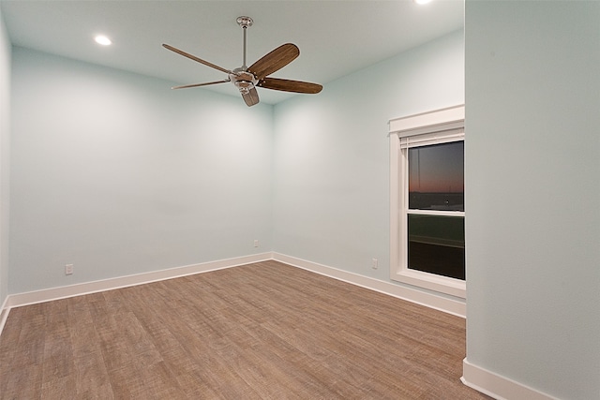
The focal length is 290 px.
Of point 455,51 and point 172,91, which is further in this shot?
point 172,91

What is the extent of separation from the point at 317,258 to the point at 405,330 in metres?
2.08

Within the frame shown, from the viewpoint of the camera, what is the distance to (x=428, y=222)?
367 centimetres

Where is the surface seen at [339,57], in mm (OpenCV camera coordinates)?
(486, -1739, 3480)

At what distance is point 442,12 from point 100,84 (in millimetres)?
4017

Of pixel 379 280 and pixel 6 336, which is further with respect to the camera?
pixel 379 280

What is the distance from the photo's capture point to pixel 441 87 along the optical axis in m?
3.03

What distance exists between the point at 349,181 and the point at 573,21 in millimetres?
2720

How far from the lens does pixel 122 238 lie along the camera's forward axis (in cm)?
385

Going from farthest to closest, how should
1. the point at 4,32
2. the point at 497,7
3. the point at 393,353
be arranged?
the point at 4,32 → the point at 393,353 → the point at 497,7

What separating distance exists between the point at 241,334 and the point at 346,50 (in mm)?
3202

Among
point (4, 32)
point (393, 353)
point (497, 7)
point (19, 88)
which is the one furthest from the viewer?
point (19, 88)

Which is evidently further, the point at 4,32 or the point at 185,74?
the point at 185,74

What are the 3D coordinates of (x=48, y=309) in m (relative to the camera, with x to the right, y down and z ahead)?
(-2.72, 1.19, 3.09)

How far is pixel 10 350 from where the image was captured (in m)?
2.26

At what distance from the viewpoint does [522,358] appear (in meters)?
1.65

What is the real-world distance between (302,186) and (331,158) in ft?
2.57

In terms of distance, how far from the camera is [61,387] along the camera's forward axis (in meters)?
1.84

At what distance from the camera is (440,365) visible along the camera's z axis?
2059 millimetres

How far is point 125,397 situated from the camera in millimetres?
1740

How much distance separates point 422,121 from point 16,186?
4576mm

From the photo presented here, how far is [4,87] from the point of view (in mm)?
2631

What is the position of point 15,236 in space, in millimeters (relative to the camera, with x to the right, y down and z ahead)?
(-3170, 407, 3178)
